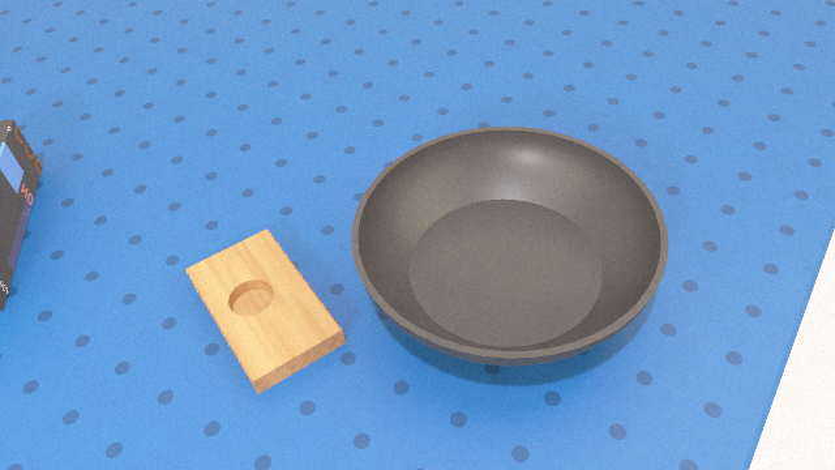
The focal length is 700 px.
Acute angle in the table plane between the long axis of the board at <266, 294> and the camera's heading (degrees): 30°
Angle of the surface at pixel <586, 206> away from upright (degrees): 48°
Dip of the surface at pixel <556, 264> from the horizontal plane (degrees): 0°
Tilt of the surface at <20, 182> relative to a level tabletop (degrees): 90°
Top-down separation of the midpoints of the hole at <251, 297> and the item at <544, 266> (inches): 3.9 in
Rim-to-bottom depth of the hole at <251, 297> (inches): 0.2 in
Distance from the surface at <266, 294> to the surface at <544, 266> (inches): 4.4 in
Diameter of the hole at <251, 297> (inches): 0.7 in
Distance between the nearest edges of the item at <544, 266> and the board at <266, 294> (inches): 0.7 in
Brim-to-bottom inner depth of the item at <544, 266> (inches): 0.9 in
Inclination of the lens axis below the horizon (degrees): 47°
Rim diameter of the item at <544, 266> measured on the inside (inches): 4.4 in
